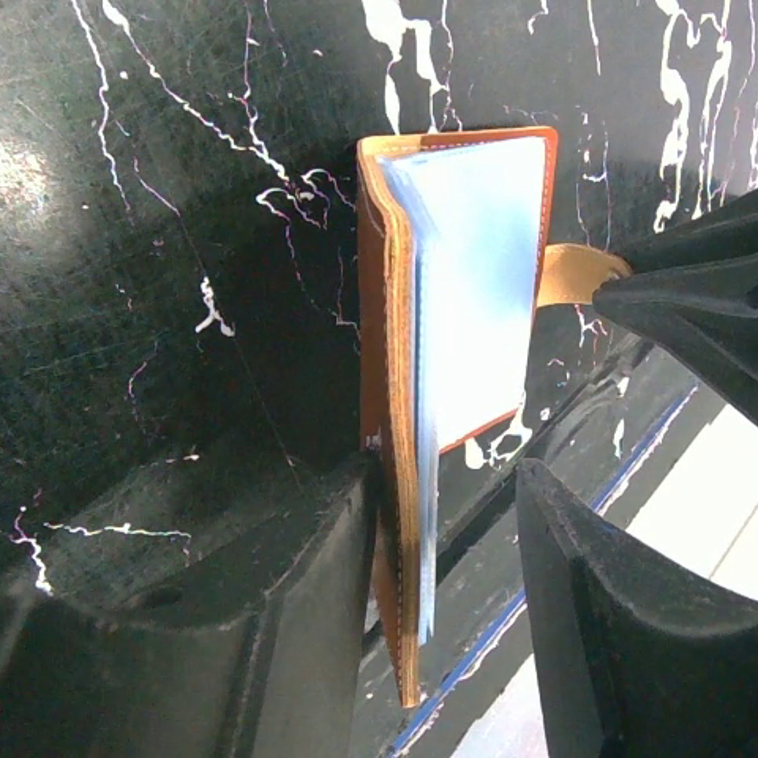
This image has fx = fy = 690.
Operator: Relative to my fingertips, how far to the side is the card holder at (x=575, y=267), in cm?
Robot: Right 4.4 cm
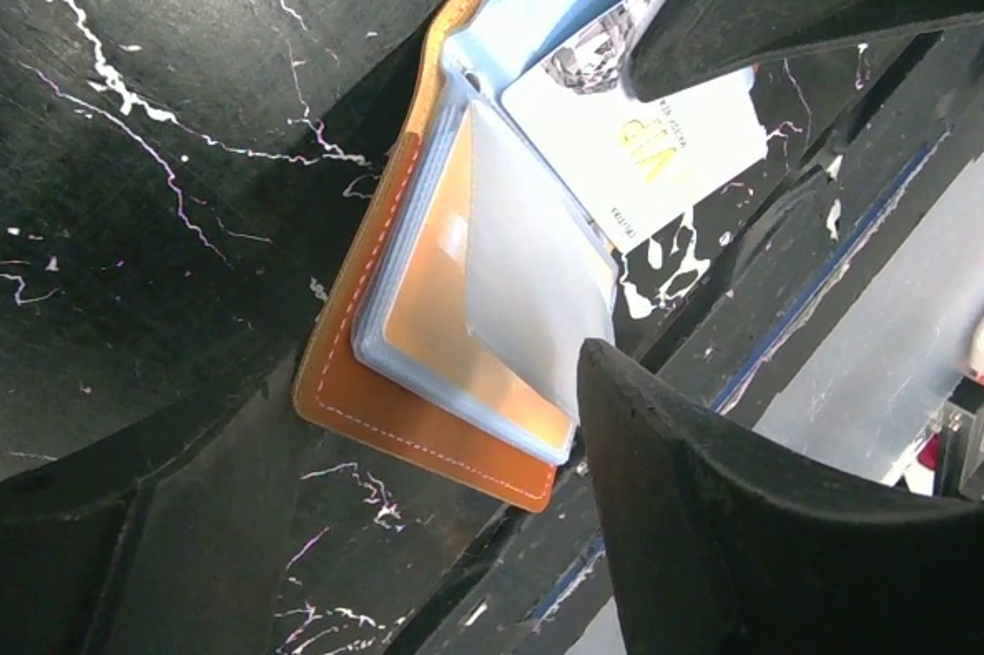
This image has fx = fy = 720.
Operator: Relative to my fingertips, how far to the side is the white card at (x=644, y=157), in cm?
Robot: Right 5.5 cm
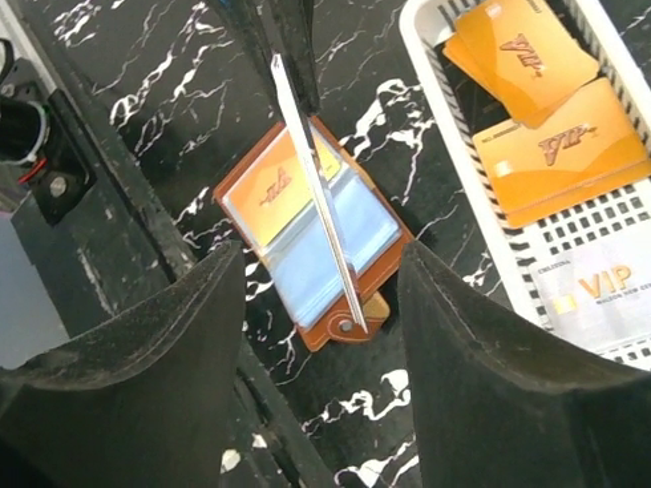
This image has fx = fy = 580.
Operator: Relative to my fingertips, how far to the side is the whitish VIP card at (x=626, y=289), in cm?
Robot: Right 16.6 cm
